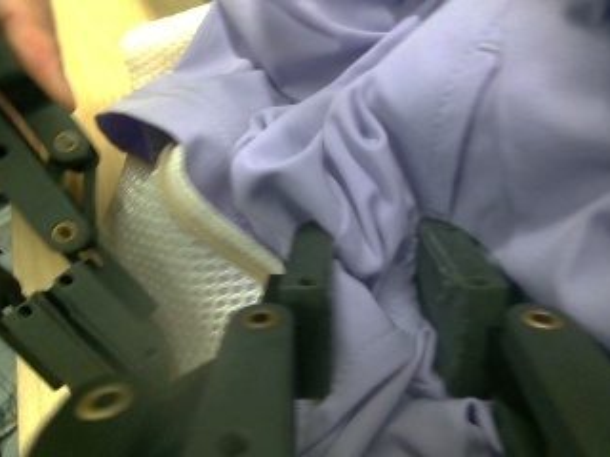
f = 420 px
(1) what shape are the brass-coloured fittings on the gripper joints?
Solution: Round, ring-like
(2) How far away does the point at (x=256, y=181) sit from the point where this was shot? Tell me briefly.
Solution: Looks like 3.8 in.
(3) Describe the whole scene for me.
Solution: A dark gripper with brass-coloured joints has its two fingers around a bunched fold of light purple fabric. The fabric lies partly over a whitish mesh item with a cream piped edge, on a pale wooden surface. Another dark jointed mechanism and part of a person's hand show at the left.
(4) Depth comparison between the point at (x=50, y=164) and the point at (x=460, y=138): which is farther? Tell me briefly.
Solution: The point at (x=50, y=164), I'd say.
(5) How far apart, point to point, are the purple shirt at (x=525, y=143) and the point at (x=344, y=374)? Tell me briefly.
Solution: Around 2.3 in.
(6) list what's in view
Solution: Black gripper parts, purple cloth, white mesh item with piped edge, wooden surface, part of a hand
